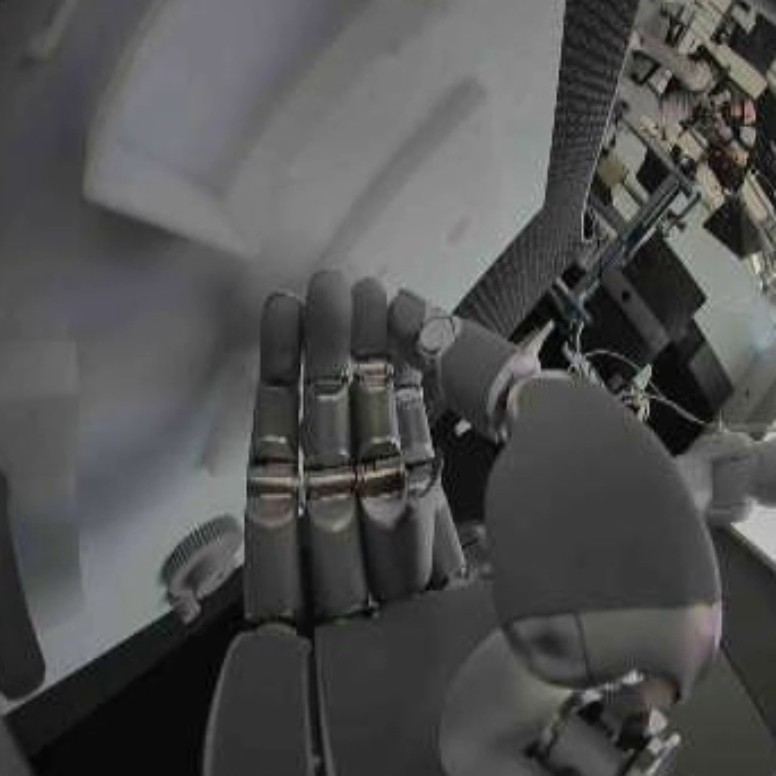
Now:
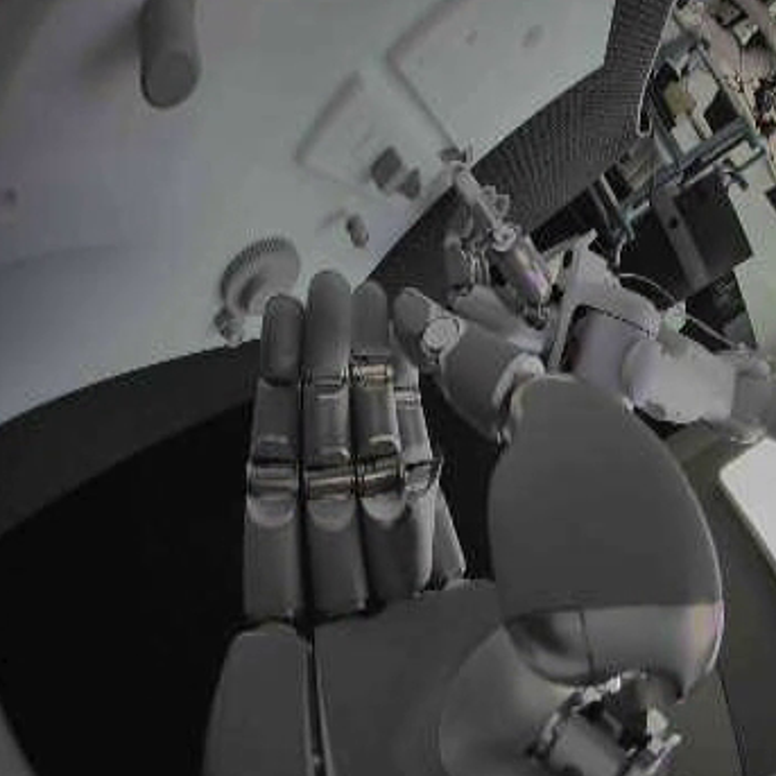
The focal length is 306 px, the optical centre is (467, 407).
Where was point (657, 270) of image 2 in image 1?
[617, 340]
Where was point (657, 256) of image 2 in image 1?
[615, 329]
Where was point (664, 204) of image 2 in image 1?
[613, 280]
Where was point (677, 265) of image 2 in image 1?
[636, 334]
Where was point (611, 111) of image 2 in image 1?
[556, 234]
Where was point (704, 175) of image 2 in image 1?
[648, 238]
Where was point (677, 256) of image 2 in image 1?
[634, 326]
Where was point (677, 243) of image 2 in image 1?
[632, 312]
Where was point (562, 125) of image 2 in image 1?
[507, 272]
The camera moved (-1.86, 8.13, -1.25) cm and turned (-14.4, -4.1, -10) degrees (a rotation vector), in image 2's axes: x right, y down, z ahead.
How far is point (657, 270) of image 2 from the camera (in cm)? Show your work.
Match in image 1: (617, 340)
Lens distortion: too large to triangulate
Estimated depth ≈ 105.6 cm
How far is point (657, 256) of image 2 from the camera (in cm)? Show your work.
Match in image 1: (615, 329)
Lens distortion: too large to triangulate
Estimated depth ≈ 103.7 cm
